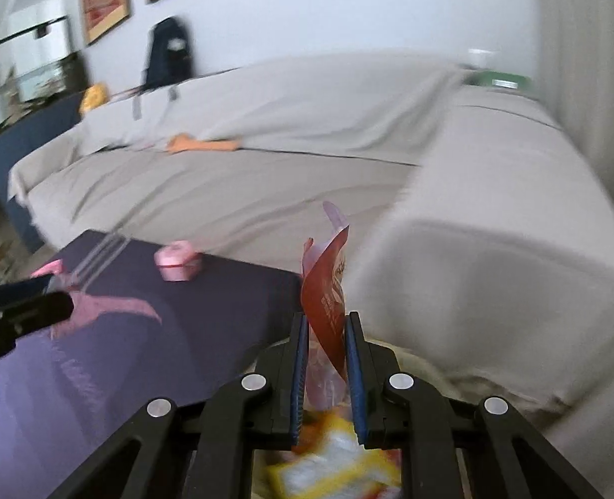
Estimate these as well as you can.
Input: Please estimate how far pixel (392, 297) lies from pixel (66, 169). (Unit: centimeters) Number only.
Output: 194.0
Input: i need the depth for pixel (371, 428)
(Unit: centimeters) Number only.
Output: 6.5
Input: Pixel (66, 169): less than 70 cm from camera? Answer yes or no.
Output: No
